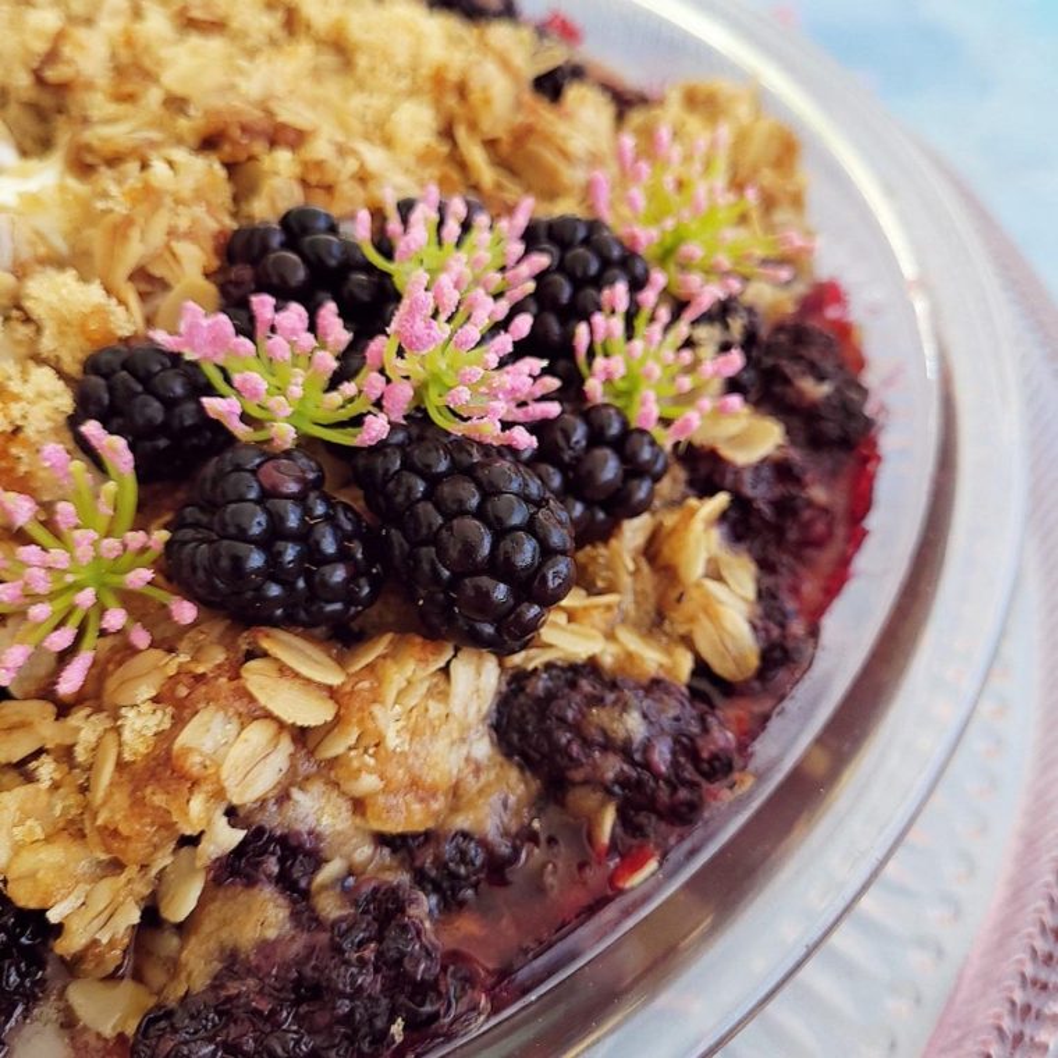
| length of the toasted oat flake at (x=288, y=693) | 1.1cm |
